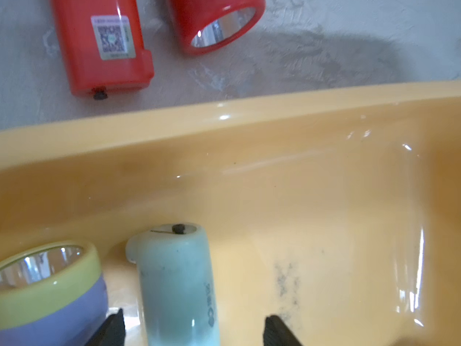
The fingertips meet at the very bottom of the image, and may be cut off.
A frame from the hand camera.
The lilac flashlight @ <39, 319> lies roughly 0.06m from the fingertips.
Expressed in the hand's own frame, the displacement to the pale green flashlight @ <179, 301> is 0.01m left, 0.00m up and 0.01m forward.
